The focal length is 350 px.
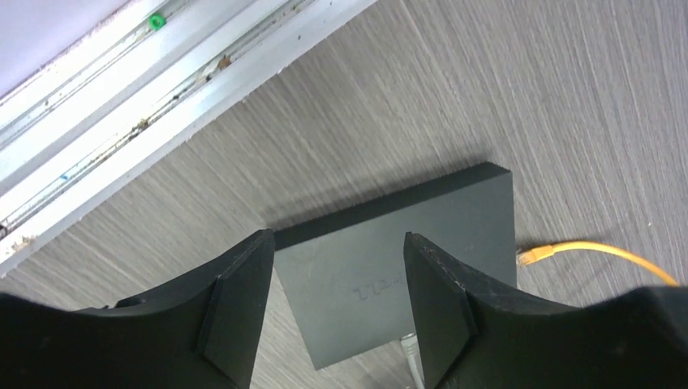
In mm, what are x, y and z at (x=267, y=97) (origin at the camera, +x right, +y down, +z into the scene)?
(-43, -55, 196)

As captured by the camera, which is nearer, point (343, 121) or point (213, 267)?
point (213, 267)

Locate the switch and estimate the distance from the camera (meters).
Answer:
(350, 271), 0.218 meters

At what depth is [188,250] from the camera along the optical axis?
21.5cm

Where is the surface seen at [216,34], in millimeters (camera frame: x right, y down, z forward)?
(-69, -86, 187)

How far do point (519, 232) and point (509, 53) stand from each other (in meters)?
0.135

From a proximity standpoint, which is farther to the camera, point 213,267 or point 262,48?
point 262,48

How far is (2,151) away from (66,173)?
30 mm

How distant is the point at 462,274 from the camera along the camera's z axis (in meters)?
0.095

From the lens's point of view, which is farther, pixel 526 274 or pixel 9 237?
pixel 526 274

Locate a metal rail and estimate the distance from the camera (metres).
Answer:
(162,89), 0.192 metres

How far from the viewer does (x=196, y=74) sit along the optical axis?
19.1cm

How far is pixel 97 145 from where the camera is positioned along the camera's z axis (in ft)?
0.646

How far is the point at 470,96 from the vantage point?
0.225 metres

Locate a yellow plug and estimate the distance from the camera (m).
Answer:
(539,253), 0.272 m

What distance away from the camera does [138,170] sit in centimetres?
19.5

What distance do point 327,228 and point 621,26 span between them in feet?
0.786

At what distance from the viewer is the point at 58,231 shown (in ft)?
0.642

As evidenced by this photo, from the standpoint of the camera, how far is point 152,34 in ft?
0.603

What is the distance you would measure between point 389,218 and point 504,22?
0.458 feet
